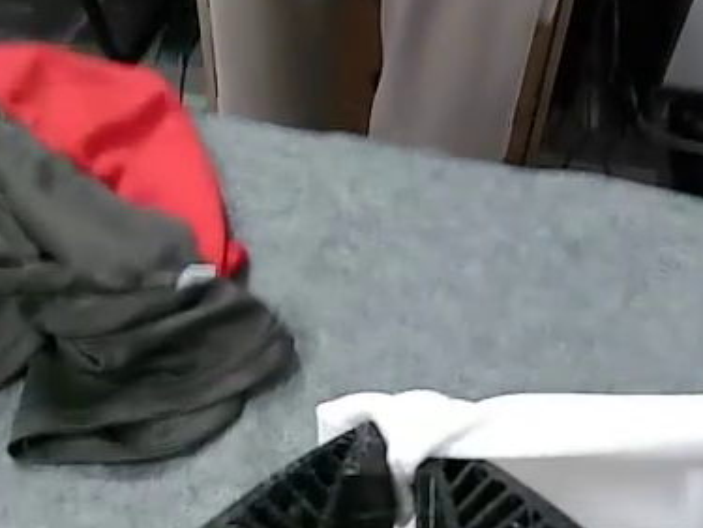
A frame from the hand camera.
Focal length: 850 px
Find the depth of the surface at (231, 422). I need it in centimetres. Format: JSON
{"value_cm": 41.8}
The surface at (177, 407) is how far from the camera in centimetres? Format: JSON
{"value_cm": 40.9}
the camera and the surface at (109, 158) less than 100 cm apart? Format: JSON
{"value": true}
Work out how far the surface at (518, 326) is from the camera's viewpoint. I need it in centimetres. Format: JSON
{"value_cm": 47.2}
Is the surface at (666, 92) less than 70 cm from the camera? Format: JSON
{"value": false}
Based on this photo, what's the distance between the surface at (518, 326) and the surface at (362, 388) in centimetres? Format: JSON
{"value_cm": 9.9}
